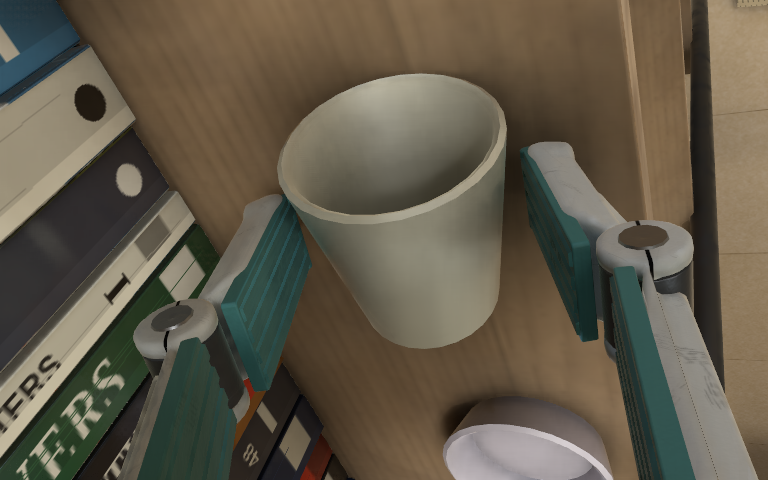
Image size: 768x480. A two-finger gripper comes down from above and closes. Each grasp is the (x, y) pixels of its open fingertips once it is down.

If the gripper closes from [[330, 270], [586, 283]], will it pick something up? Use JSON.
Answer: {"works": true}

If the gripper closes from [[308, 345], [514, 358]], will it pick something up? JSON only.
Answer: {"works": false, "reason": "misses"}

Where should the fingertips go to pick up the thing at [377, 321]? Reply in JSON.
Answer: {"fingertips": [[281, 217], [567, 237]]}

